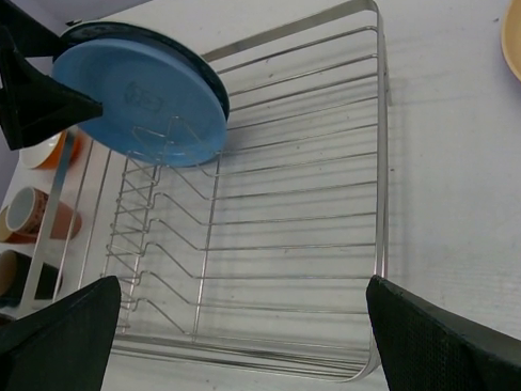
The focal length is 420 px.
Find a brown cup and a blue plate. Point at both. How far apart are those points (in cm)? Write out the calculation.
Brown cup: pixel (28, 205), depth ≈ 58.9 cm
Blue plate: pixel (163, 116), depth ≈ 48.8 cm
Offset in the image plane ≈ 23.4 cm
Depth offset = 58.9 - 48.8 = 10.1 cm
Total distance = √(offset in the image plane² + depth offset²) = √(23.4² + 10.1²) = 25.5 cm
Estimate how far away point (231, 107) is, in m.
0.545
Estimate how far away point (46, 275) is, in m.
0.616
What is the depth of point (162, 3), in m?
0.722
